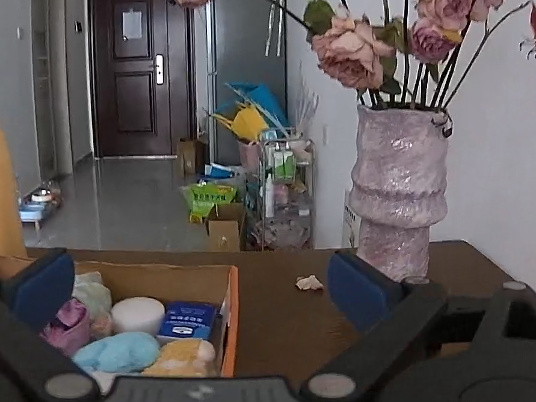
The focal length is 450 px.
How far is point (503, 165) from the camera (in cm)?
57.5
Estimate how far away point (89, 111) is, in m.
4.899
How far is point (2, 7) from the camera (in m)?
2.846
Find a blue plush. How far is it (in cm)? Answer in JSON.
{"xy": [129, 351], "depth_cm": 35.8}
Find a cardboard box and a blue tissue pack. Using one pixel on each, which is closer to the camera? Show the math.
Cardboard box: pixel (226, 218), depth ≈ 231.4 cm
Blue tissue pack: pixel (186, 319), depth ≈ 45.6 cm
Depths: 45.6 < 231.4
Answer: blue tissue pack
